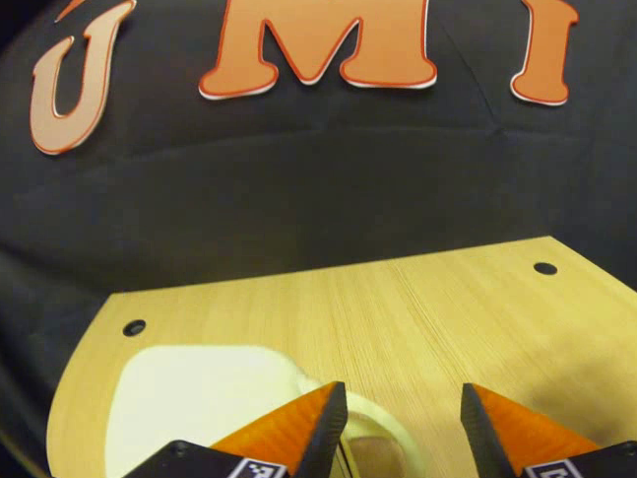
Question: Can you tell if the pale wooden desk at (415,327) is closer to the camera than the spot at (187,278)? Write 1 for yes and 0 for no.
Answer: 1

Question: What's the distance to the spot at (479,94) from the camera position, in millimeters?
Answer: 467

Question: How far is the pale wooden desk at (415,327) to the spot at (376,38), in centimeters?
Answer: 55.9

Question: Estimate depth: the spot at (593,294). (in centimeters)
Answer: 45.9

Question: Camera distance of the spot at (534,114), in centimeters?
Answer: 47.9

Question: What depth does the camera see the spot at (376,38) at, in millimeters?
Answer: 407

